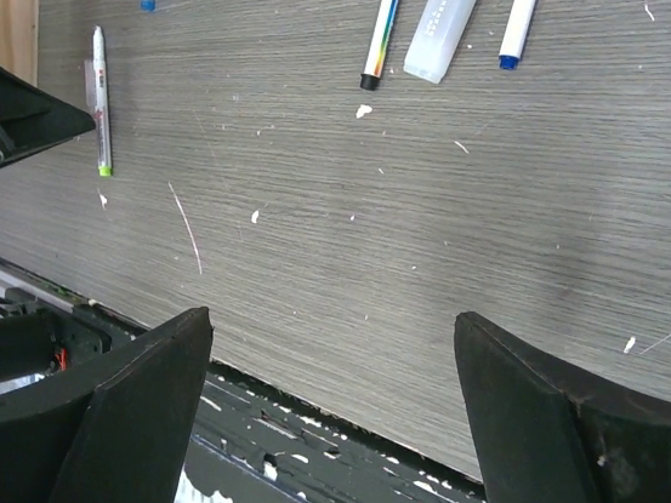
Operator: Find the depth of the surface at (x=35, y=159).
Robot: 0.503 m.
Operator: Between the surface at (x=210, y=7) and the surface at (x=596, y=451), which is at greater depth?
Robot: The surface at (x=210, y=7).
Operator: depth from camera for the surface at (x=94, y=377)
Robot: 0.089 m.
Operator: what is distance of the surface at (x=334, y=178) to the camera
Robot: 0.296 m.
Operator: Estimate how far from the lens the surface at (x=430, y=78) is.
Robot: 0.250 m.
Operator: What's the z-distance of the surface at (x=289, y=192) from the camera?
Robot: 0.316 m.
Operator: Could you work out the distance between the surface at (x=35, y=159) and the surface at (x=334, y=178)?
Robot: 0.381 m.
